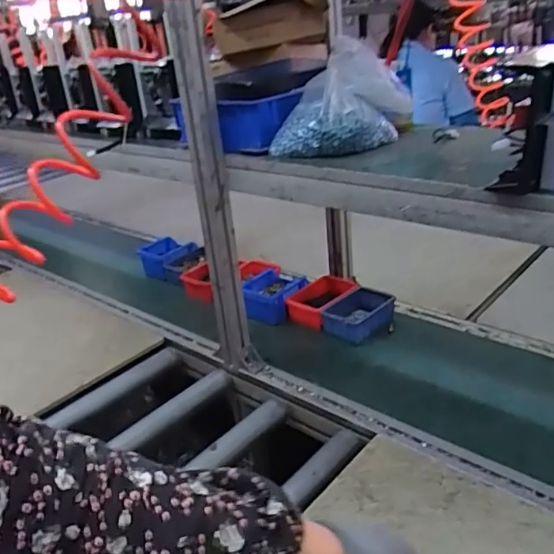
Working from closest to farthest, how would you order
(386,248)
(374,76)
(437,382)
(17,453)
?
1. (17,453)
2. (374,76)
3. (437,382)
4. (386,248)

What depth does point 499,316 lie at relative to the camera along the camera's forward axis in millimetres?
1173

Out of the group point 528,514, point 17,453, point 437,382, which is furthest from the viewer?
point 437,382

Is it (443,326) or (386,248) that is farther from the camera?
(386,248)

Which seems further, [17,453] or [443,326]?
[443,326]

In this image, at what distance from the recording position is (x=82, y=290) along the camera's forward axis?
147.2 centimetres

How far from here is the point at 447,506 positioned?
72.7cm

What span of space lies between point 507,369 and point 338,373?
0.985ft

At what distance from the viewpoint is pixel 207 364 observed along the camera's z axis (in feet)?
3.824

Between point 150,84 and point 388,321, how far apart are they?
0.664 m

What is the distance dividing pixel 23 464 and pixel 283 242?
1.294 meters

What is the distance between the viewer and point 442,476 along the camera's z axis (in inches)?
30.34

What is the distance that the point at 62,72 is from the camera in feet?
4.013

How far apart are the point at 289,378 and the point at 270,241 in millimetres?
625

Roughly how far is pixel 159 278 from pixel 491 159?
1.006 meters

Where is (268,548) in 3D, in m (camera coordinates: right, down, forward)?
(-0.005, 0.170, 0.349)

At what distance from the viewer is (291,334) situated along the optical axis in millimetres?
1170

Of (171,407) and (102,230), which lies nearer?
(171,407)

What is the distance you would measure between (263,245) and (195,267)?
9.15 inches

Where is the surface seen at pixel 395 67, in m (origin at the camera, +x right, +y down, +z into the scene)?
(0.195, -0.344, 0.916)

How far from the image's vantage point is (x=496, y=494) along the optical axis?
0.737m

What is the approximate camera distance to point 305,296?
1.222 m

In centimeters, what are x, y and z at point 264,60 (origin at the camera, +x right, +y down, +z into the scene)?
(-2.0, -35.7, 92.0)
